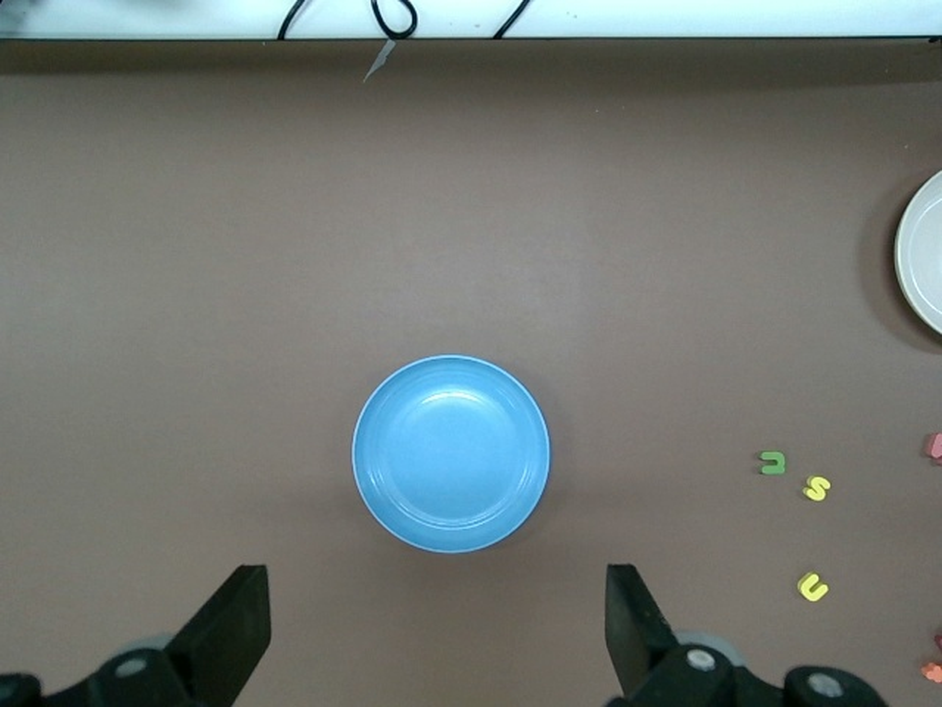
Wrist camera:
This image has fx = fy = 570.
The blue plate is roughly 0.198 m across.
